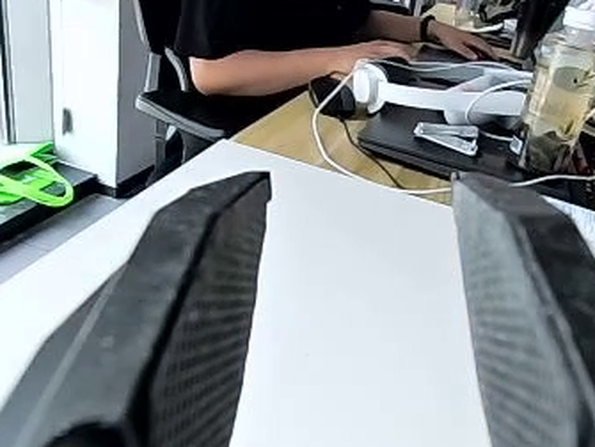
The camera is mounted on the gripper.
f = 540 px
further back: the bottle at x=562, y=87 or pixel x=308, y=128 ... Pixel x=308, y=128
pixel x=581, y=39 z-depth ... 514 mm
pixel x=327, y=156 distance to camera ... 609 mm
